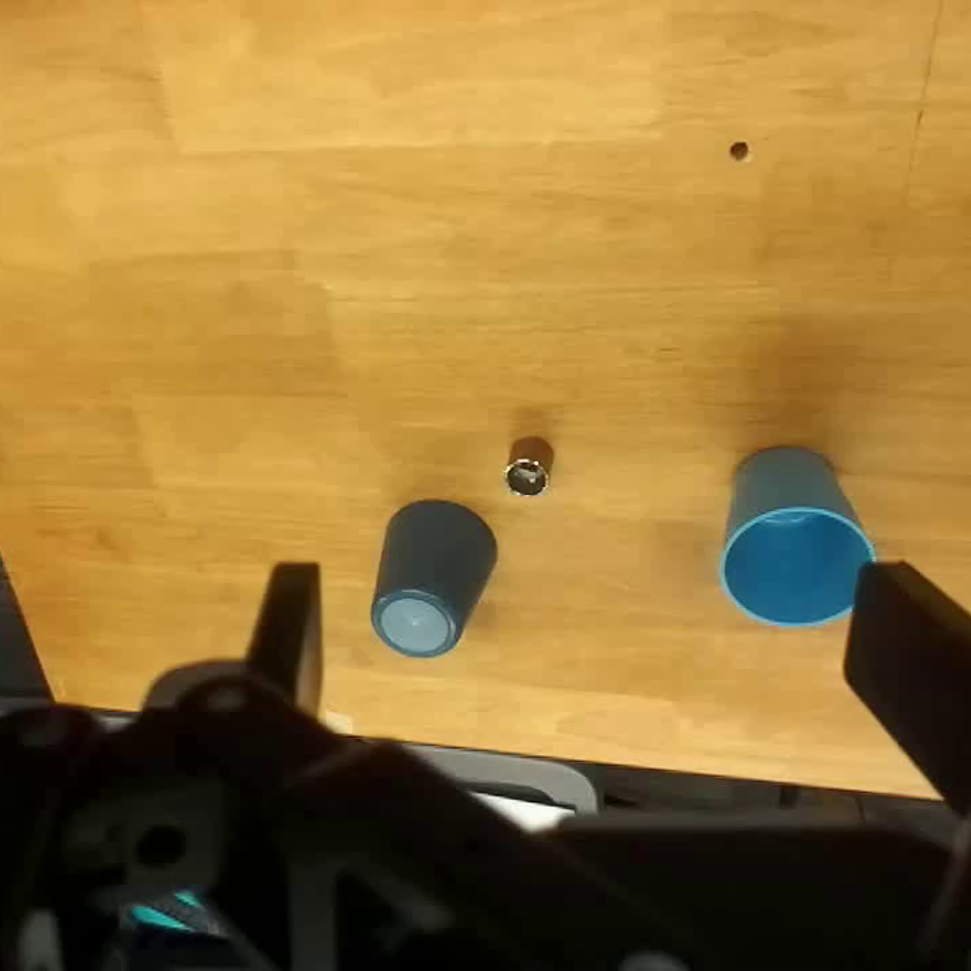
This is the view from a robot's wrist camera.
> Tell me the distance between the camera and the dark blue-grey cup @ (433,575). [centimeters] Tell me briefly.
Looks like 58.7 cm.
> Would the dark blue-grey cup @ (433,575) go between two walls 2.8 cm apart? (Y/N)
N.
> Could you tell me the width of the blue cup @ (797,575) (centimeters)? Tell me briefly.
7.3 cm, roughly.
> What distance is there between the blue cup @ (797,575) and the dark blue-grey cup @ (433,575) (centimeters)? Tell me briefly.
They're about 20.3 cm apart.
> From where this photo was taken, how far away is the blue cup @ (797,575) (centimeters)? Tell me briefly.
53.8 cm.
